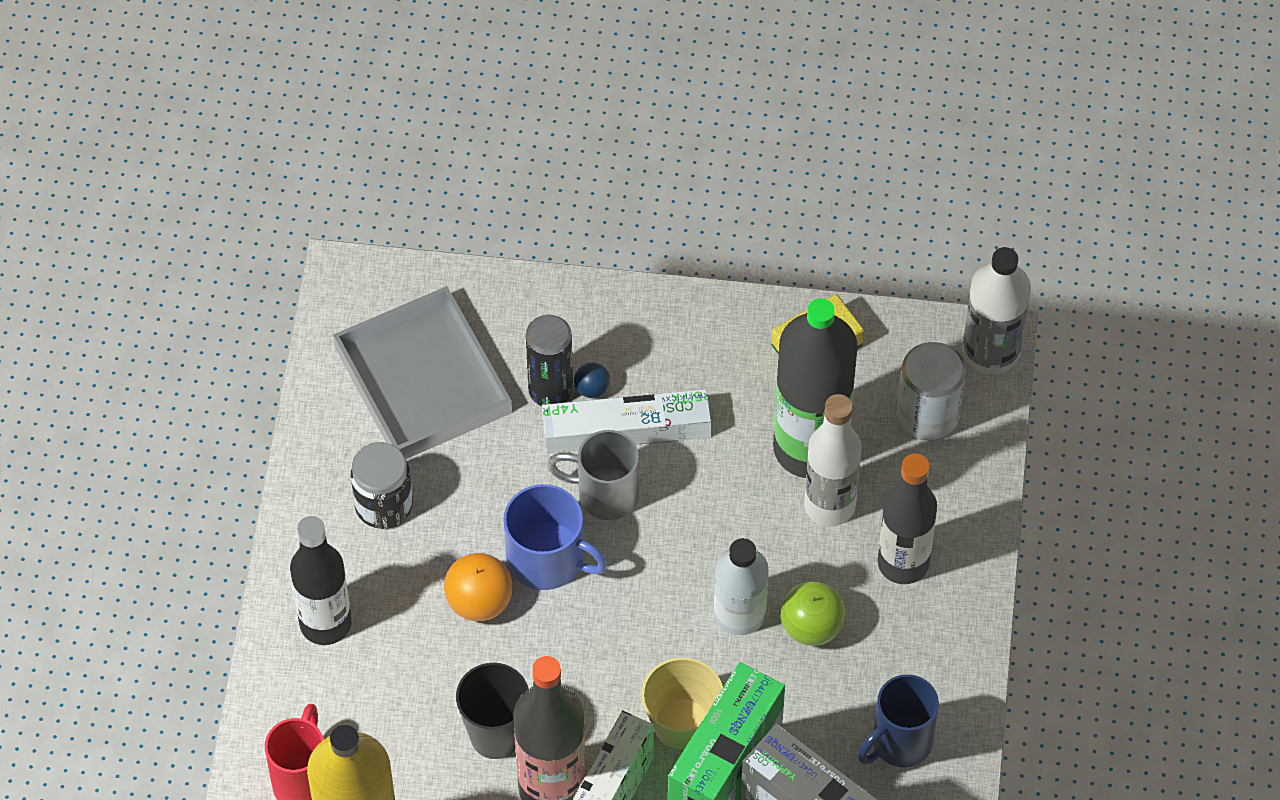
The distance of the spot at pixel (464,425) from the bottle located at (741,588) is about 0.42 meters.
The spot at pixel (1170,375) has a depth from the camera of 5.75 meters.
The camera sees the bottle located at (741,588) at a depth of 4.45 meters.
